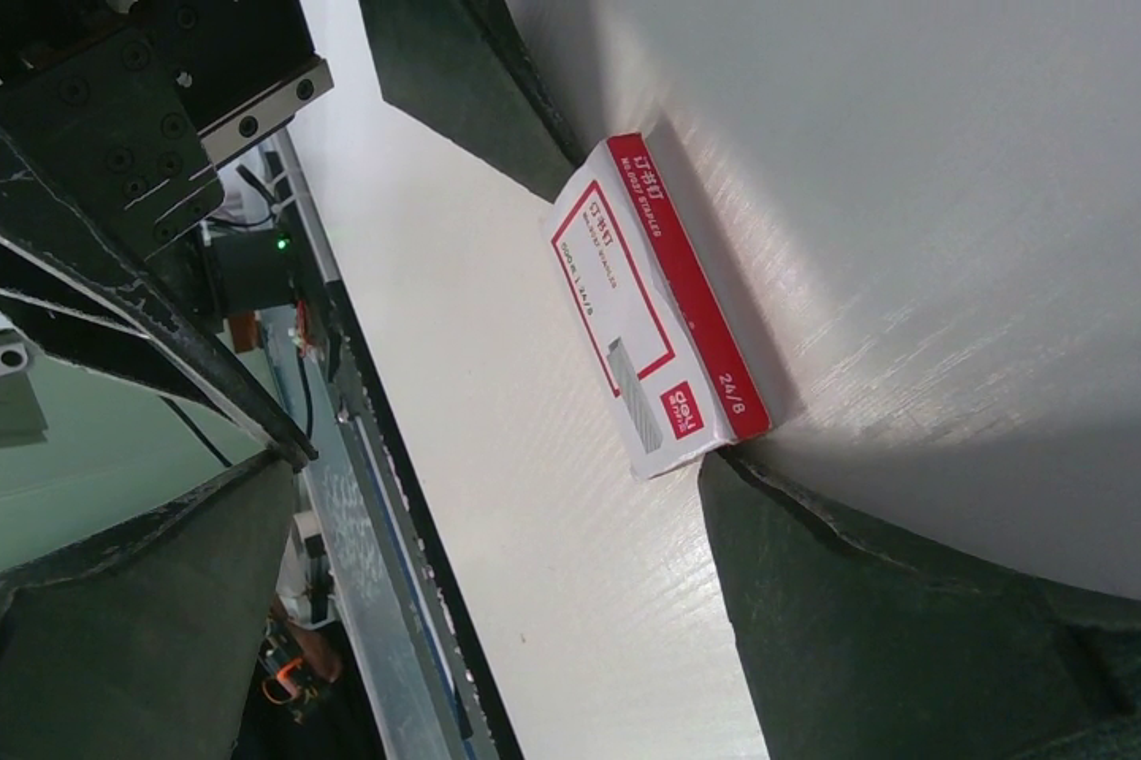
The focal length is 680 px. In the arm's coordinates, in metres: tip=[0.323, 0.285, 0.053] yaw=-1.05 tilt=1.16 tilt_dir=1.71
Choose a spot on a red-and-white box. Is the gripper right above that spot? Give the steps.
Red-and-white box: at (688, 404)
Where the gripper would land: (616, 423)
Error right in the picture ≈ 0.022 m
Error up in the picture ≈ 0.018 m
Picture right, in the arm's axes = (cos(yaw), sin(yaw)) = (cos(-1.05), sin(-1.05)) = (0.498, -0.867)
Picture up, in the arm's axes = (-sin(yaw), cos(yaw)) = (0.867, 0.498)
Move = error right * picture right + error up * picture up = 0.022 * (0.498, -0.867) + 0.018 * (0.867, 0.498) = (0.027, -0.010) m
New position = tip + move = (0.323, 0.285) + (0.027, -0.010) = (0.350, 0.275) m
Distance to move = sqrt(0.027^2 + (-0.010)^2) = 0.029 m
Lined up (within 0.02 m)? 0.029 >= 0.02, so no
